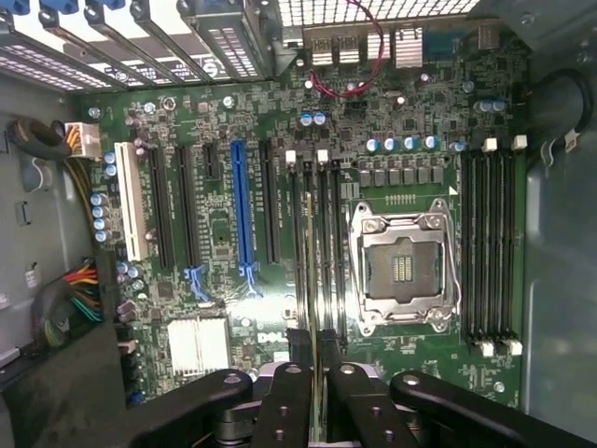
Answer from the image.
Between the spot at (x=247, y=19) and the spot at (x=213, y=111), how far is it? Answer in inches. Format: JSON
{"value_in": 4.3}
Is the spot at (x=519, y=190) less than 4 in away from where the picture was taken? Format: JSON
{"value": false}
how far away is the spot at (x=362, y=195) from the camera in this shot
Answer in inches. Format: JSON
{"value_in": 10.7}
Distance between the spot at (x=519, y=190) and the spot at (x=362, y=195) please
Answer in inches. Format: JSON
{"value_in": 4.5}
